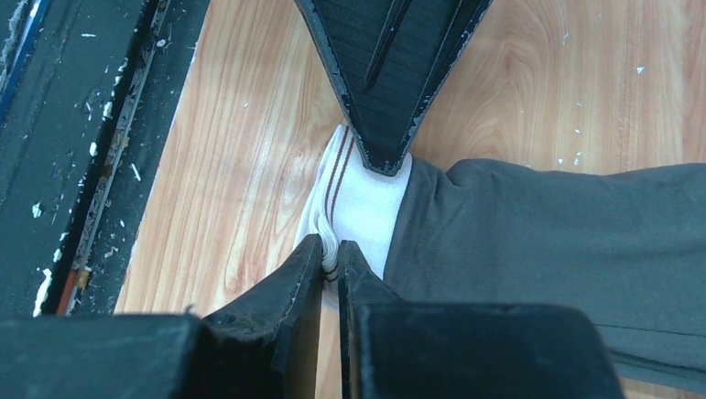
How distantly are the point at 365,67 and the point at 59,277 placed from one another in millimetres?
193

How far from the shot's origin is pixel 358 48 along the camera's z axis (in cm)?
13.2

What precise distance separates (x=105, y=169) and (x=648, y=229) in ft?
0.917

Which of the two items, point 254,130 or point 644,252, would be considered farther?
point 254,130

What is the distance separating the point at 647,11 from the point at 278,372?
254mm

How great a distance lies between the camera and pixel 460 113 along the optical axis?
0.202m

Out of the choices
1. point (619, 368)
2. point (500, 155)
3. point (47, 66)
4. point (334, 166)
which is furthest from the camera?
point (47, 66)

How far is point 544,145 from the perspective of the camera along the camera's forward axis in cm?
19.6

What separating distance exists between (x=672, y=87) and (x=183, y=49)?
0.273 metres

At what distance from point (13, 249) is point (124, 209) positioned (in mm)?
56

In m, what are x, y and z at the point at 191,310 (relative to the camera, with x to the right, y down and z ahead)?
(-0.078, 0.054, 0.189)

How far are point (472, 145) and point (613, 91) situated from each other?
0.255 ft

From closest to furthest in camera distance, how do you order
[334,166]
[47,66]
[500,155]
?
[334,166] < [500,155] < [47,66]

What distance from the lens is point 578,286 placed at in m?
0.172

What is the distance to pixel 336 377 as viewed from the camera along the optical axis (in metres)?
0.179

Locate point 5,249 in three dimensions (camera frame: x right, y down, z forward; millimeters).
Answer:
(-183, 26, 201)

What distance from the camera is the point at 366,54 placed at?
133mm

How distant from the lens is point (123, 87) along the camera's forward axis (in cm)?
22.3

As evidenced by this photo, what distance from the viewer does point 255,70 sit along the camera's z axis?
0.705ft

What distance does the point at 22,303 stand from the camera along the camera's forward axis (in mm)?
195

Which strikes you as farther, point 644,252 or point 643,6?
point 643,6

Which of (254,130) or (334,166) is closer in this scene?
(334,166)

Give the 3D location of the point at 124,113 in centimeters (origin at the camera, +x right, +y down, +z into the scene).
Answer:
(-13.6, -5.1, 23.1)
